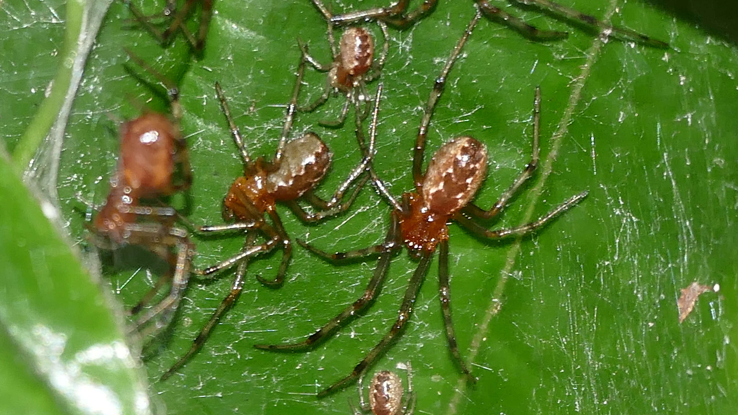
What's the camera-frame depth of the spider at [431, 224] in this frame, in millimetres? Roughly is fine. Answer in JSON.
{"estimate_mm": 48}
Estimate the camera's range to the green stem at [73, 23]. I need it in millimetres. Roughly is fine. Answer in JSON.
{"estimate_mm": 40}
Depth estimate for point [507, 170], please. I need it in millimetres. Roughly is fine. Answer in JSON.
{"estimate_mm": 47}
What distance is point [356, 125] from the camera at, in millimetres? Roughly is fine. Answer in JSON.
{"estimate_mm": 49}
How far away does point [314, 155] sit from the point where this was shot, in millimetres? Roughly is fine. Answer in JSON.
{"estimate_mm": 48}
